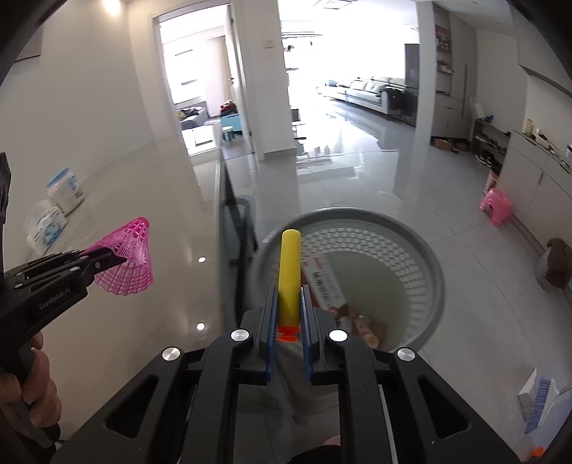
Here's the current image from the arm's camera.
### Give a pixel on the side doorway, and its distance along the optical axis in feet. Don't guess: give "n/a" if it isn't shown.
x=193, y=89, 14.0 feet

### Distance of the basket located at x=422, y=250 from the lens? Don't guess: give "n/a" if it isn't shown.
0.8 feet.

